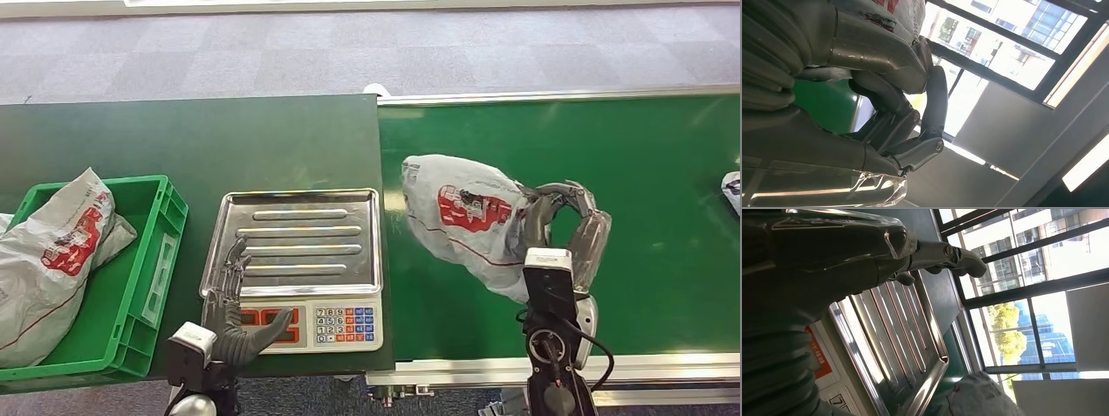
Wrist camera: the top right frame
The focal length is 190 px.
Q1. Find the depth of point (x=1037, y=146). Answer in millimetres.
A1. 3208 mm.

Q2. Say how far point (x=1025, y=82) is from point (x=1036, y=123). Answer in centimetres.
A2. 73.9 cm.

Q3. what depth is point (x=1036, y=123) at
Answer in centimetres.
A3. 307.4 cm.

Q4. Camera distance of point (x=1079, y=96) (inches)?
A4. 110.3 in.

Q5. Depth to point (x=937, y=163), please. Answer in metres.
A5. 3.762 m.

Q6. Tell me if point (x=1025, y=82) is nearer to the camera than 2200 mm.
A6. No.

